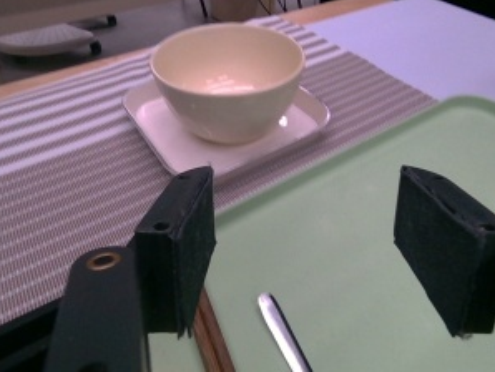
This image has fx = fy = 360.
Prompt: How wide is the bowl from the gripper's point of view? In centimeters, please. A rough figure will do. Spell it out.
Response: ten centimetres

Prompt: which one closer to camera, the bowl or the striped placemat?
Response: the striped placemat

